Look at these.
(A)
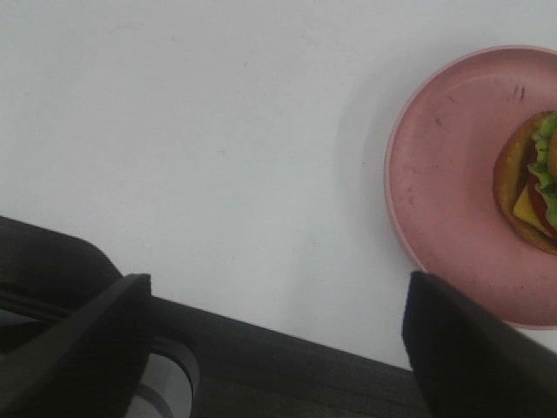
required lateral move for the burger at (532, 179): Right
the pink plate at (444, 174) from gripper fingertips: 0.254 m
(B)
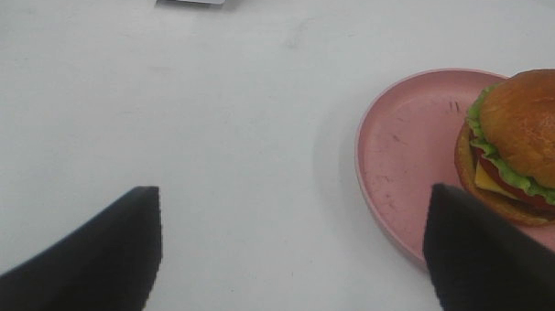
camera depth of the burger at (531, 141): 0.301 m
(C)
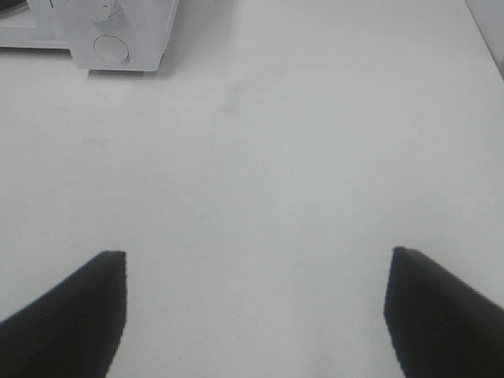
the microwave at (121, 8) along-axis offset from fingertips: 0.385 m
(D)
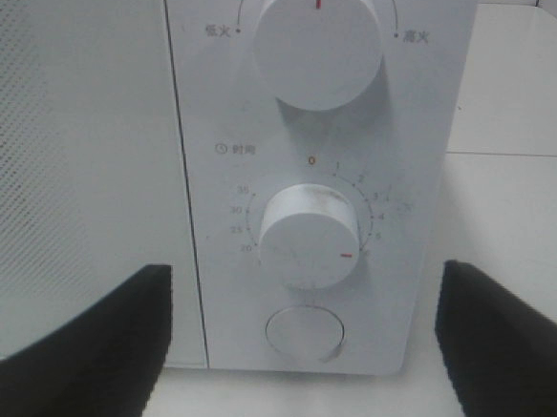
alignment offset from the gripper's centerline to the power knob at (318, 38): 0.004 m right, then 0.060 m up
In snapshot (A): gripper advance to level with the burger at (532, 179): 0.167 m
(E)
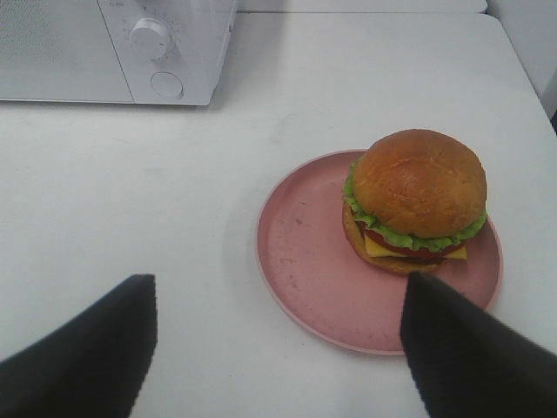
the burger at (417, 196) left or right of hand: Right
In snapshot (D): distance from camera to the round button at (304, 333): 0.224 m
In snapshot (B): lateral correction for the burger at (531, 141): Right
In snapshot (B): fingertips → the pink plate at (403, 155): 0.302 m
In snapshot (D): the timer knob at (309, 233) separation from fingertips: 0.052 m
